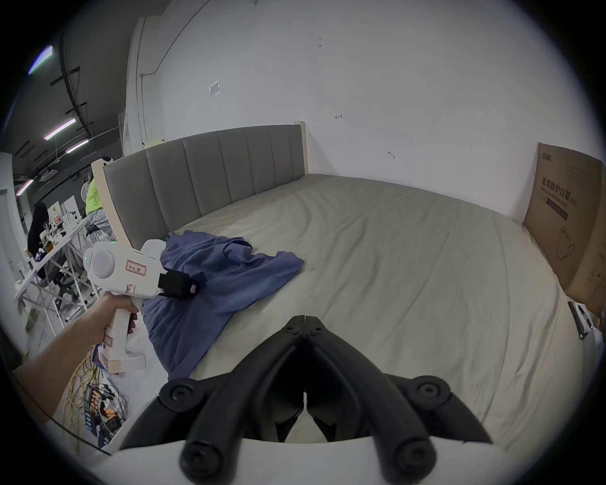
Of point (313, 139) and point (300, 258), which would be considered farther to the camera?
point (313, 139)

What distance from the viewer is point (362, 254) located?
0.396 metres

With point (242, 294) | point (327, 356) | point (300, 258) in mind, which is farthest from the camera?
point (300, 258)

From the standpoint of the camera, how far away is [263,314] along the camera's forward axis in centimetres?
28.2

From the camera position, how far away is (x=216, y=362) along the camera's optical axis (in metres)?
0.206

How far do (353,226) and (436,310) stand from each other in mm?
324

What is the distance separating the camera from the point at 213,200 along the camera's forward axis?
2.359ft

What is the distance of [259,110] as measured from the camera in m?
1.200

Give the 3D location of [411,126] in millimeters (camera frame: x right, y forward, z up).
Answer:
(584, 713, 625)

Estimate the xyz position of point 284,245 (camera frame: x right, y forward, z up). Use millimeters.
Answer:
(-45, 455, -6)

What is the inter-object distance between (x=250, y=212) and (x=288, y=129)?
25.90 inches

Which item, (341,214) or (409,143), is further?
(409,143)

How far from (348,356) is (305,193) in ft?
2.581

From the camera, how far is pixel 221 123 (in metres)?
1.503

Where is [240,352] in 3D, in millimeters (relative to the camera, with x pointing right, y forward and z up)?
(-91, 223, -161)

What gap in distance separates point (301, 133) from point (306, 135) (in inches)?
2.21

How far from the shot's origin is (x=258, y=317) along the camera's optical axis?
0.908 ft

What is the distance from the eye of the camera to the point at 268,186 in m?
0.964

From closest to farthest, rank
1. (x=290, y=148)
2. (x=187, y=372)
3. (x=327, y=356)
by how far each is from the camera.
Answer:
(x=327, y=356) → (x=187, y=372) → (x=290, y=148)

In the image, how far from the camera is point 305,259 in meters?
0.399

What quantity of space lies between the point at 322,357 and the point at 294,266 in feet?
0.987

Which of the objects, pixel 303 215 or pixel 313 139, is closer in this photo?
pixel 303 215

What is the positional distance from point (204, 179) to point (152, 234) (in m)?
0.308
